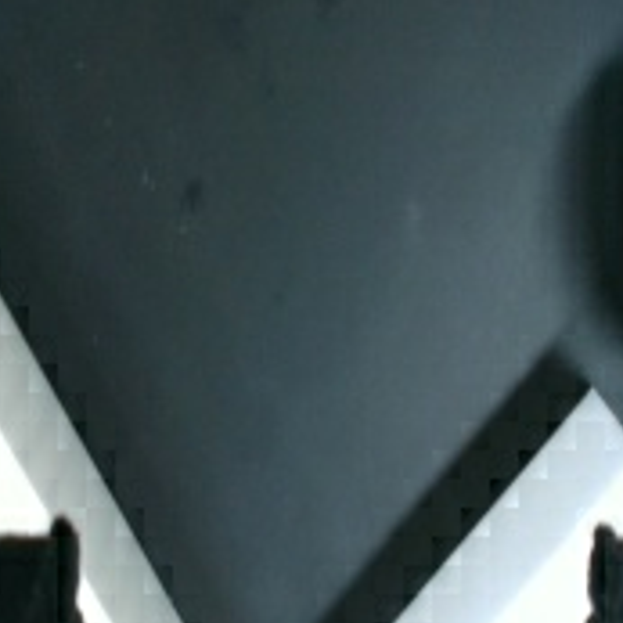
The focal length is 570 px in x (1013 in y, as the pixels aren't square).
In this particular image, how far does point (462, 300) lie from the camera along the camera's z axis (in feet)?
0.67

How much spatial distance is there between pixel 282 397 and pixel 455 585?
73mm

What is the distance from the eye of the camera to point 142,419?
20.2 cm

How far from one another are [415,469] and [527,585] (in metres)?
0.04

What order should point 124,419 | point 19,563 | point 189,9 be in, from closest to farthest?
point 19,563 → point 189,9 → point 124,419

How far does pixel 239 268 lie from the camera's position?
19.5cm

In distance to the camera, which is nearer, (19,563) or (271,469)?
(19,563)

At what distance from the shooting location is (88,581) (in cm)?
17.9

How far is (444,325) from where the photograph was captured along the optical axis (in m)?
0.20

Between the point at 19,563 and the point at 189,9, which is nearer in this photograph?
the point at 19,563

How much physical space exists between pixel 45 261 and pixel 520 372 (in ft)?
0.55

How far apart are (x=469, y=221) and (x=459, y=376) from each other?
3.2 centimetres

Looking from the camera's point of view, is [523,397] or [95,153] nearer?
[95,153]

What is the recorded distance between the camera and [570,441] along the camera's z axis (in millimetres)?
206

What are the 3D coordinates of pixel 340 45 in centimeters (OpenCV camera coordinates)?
(0.9, -4.9, 18.4)

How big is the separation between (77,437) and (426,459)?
12.6 cm

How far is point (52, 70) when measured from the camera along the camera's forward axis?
0.586ft

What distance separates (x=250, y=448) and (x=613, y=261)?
13.4cm

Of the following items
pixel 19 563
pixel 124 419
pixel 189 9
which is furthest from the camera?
pixel 124 419

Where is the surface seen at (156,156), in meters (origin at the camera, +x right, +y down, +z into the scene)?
(-0.051, -0.029, 0.186)

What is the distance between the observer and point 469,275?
201 mm

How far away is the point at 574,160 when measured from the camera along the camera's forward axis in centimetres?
19.6

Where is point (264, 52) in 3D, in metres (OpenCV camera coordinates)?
(-0.015, -0.047, 0.183)
